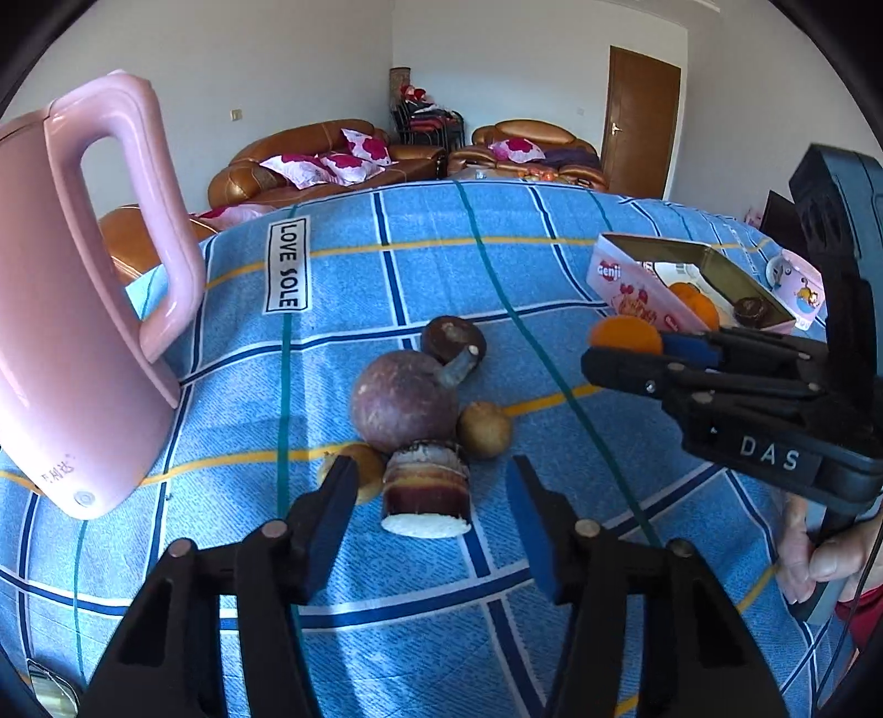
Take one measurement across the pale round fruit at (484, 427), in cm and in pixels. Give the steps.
Physical span ≈ 2.6 cm
Edge pixels: (484, 401), (484, 459)
Apparent span = 459 − 401 = 58 px
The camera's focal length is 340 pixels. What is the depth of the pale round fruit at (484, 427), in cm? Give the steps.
Distance from the camera = focal length × physical span ÷ apparent span = 340 × 2.6 ÷ 58 = 15.2 cm
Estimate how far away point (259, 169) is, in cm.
166.1
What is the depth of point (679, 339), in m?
0.133
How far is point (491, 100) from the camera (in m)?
2.949
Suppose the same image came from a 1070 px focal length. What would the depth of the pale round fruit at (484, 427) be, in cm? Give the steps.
Distance from the camera = focal length × physical span ÷ apparent span = 1070 × 2.6 ÷ 58 = 48.0 cm
